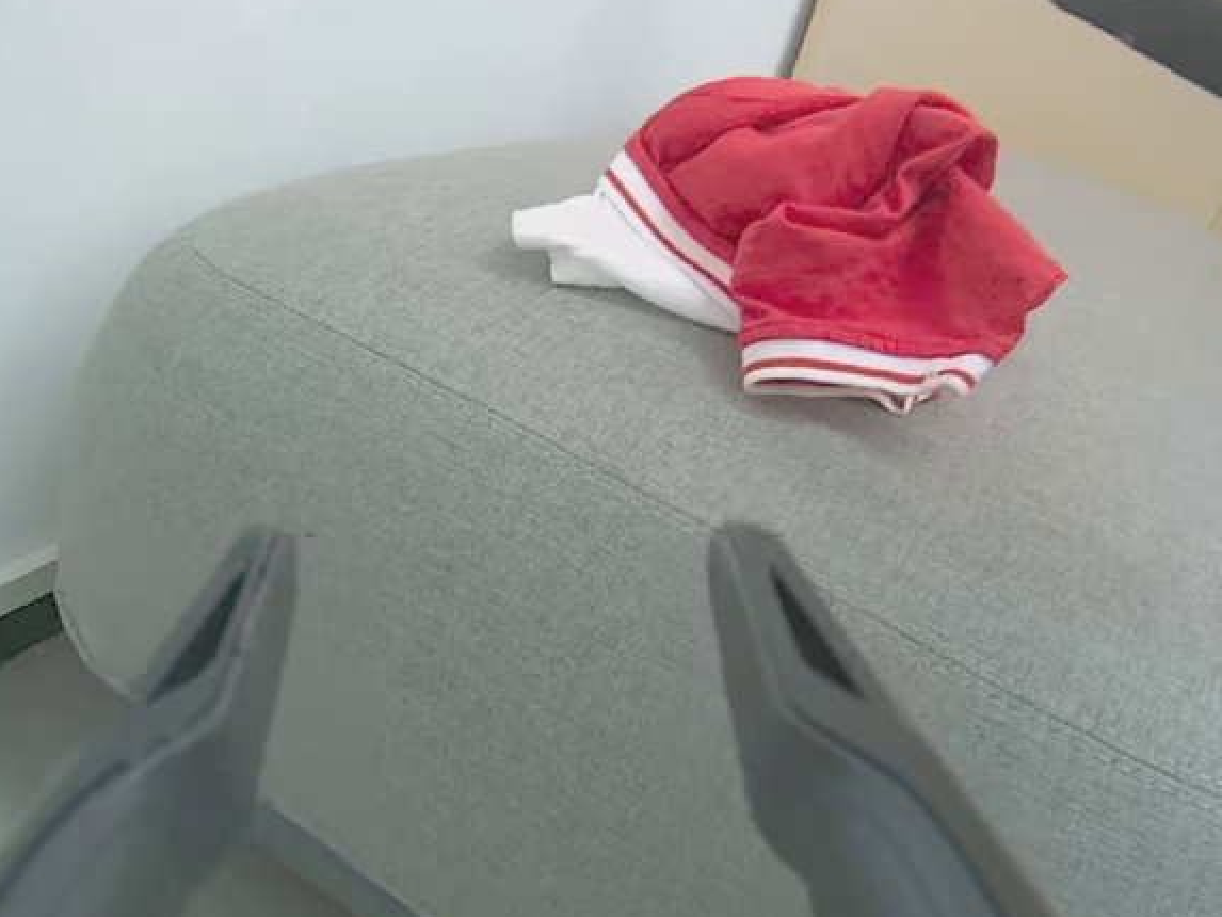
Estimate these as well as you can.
**From the image, estimate how long the clothing at <796, 216> really is. (in cm)**
About 20.0 centimetres

**Estimate the distance between the camera and the clothing at <796, 216>. (in cm)**
About 38.7 centimetres

